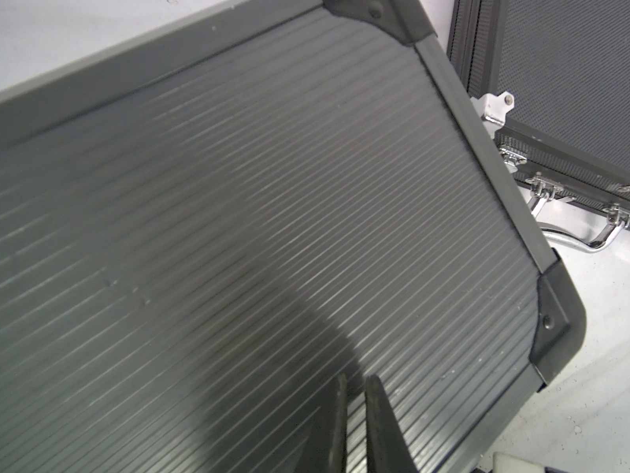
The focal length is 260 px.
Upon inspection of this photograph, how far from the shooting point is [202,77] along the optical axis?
9.5 cm

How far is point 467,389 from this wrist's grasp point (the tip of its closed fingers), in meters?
0.049

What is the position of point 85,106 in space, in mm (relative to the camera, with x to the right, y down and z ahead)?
(-70, -37, 89)

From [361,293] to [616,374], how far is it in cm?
32.0

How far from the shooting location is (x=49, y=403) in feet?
0.278

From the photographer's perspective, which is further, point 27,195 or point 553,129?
point 553,129

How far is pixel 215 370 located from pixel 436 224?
0.094 meters

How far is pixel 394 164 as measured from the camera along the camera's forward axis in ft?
0.344

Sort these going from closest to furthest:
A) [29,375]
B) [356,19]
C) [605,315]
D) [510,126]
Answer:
1. [29,375]
2. [356,19]
3. [510,126]
4. [605,315]

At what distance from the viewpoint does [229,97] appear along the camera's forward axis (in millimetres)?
96

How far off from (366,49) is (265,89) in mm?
45

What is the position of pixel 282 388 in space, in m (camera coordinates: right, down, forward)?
(-0.010, 0.045, 0.086)

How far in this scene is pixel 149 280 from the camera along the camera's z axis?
0.088 meters

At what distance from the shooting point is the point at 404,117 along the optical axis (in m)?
0.107

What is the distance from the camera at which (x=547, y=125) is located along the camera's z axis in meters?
0.154

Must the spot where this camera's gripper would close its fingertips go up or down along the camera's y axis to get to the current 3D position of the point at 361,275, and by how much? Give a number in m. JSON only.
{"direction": "up", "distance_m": 0.037}

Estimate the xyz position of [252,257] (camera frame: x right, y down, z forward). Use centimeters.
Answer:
(-2.1, 0.7, 9.2)

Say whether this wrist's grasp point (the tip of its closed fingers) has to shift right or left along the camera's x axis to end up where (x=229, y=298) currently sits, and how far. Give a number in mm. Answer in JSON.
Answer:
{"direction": "left", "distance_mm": 37}

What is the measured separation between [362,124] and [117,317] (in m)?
0.104

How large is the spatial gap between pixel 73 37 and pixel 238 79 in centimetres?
13.0

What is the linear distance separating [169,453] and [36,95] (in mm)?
108

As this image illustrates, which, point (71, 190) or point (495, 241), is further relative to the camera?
point (495, 241)

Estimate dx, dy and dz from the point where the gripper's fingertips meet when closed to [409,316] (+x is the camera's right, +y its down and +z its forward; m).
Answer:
(0.027, -0.022, 0.003)

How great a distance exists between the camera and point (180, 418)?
8.4 cm

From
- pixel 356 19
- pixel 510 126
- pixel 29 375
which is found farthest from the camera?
pixel 510 126

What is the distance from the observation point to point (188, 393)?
85mm
